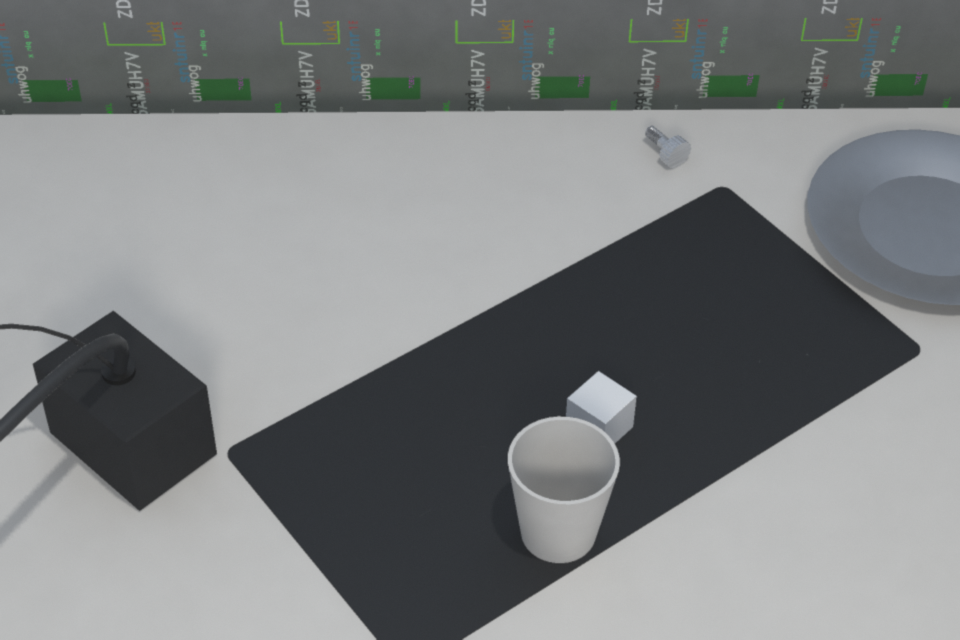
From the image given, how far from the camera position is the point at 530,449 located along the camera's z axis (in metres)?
1.357

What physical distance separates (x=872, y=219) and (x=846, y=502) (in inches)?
12.63

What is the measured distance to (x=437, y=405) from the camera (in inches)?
58.10

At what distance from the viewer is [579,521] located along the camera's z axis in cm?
132.2

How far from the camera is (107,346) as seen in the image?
4.247 feet

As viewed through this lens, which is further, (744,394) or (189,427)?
(744,394)

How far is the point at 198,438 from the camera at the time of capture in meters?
1.406

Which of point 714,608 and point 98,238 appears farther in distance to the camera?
point 98,238

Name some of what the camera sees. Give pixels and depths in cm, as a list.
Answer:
- cube (603, 406): 142.6 cm
- cup (561, 475): 138.6 cm

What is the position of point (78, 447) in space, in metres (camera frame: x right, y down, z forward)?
(-0.315, 0.100, 1.420)

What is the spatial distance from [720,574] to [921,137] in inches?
20.96

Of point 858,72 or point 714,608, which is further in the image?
point 858,72

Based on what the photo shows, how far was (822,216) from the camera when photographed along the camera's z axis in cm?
161.1

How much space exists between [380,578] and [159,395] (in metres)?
0.216

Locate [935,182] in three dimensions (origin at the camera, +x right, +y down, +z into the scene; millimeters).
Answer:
(418, -126, 1659)

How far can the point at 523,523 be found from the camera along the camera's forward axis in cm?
135.2

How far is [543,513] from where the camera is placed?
51.74 inches

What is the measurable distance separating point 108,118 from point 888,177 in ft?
2.401
